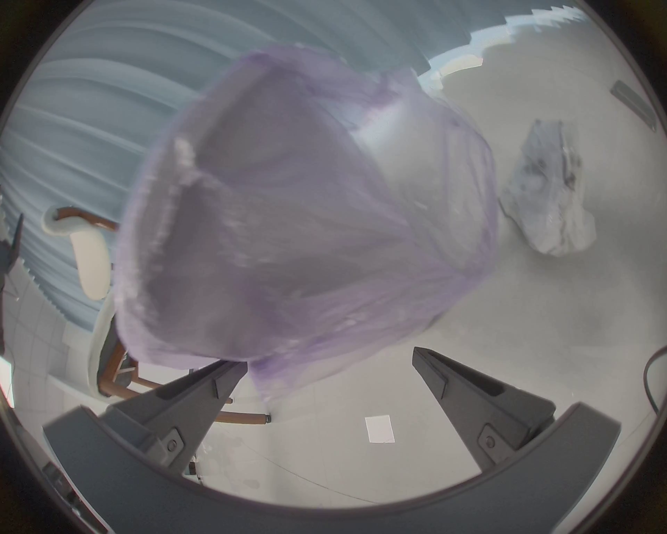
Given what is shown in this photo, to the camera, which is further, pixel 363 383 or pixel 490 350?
pixel 363 383

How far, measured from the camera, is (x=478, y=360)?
0.417 feet

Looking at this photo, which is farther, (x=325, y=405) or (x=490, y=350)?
(x=325, y=405)

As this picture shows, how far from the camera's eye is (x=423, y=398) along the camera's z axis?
5.88 inches

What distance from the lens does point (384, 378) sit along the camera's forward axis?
194 millimetres

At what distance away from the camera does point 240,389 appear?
0.536m

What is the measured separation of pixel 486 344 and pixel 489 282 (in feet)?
0.205

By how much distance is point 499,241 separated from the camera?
15.8cm

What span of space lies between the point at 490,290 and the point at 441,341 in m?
0.073

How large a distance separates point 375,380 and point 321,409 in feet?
0.397

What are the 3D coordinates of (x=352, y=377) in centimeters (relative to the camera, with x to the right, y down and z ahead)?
(2.7, 15.3, 22.9)

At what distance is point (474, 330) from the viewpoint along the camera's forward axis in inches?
5.64

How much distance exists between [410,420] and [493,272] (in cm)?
17.9

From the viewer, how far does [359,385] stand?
21.5 centimetres

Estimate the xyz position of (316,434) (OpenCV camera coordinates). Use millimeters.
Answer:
(-27, 272, 229)

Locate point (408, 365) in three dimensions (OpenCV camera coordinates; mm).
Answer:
(85, 110, 179)

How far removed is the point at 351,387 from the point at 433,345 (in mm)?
129

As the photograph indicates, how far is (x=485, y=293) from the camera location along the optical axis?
0.148m

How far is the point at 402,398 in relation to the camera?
0.545 ft

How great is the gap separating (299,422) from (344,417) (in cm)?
12.5
